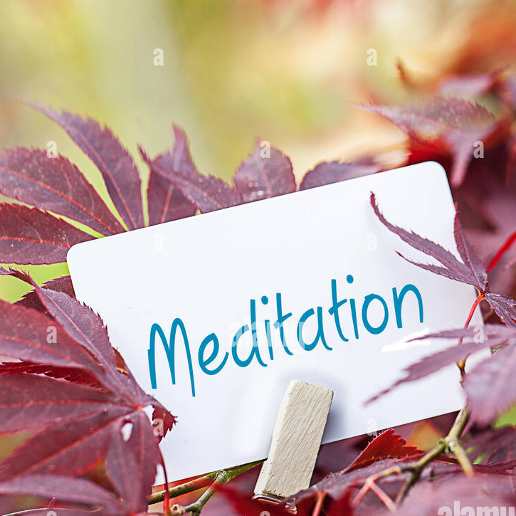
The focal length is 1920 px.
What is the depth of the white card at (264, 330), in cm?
40.2
